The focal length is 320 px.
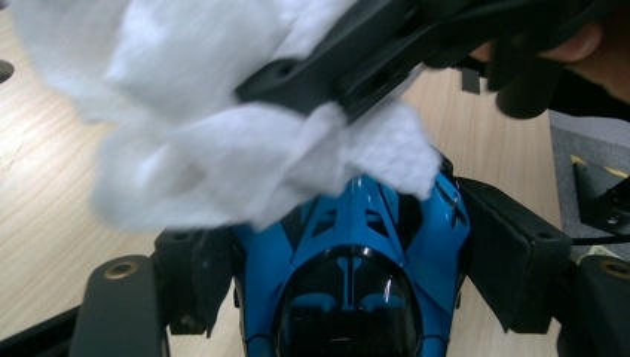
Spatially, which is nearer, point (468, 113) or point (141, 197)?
point (141, 197)

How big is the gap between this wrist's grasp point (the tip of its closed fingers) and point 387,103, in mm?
43

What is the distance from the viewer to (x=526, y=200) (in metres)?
0.271

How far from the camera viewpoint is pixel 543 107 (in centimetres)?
15.1

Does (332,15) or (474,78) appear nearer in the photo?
(332,15)

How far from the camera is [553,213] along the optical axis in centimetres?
26.6

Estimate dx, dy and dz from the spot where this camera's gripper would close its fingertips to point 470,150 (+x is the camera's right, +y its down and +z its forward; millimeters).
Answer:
(135, -33, 186)

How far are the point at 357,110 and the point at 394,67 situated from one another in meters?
0.013

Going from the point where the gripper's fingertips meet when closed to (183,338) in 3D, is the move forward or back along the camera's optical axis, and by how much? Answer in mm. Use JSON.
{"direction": "forward", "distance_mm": 67}

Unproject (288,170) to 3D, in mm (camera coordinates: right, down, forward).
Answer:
(-6, -2, 69)

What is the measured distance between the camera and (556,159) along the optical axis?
1.274m

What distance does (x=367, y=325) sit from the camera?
0.240 feet

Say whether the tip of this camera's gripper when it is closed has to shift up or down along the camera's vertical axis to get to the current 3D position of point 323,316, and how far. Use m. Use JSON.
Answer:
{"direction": "down", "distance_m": 0.024}

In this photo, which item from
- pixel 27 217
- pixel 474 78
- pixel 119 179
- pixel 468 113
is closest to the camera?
pixel 119 179

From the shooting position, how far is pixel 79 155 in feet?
0.810

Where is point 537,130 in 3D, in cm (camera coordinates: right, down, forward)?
(22.9, -5.0, 33.0)

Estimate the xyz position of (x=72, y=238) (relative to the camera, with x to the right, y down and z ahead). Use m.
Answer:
(-0.158, 0.039, 0.207)

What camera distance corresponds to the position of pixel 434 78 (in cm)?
36.6

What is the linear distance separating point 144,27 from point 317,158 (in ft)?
0.132

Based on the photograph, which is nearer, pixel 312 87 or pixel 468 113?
pixel 312 87

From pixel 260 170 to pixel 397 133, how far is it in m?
0.034

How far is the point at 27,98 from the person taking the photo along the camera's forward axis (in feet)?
0.910

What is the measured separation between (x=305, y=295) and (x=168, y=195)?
37 millimetres

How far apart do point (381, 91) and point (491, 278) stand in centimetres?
5.1

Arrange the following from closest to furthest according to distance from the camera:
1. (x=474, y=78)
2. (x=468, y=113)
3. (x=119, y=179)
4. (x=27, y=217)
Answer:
(x=119, y=179), (x=27, y=217), (x=468, y=113), (x=474, y=78)

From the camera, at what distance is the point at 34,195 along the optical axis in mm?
222

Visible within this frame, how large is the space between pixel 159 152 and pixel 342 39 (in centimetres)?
4.3
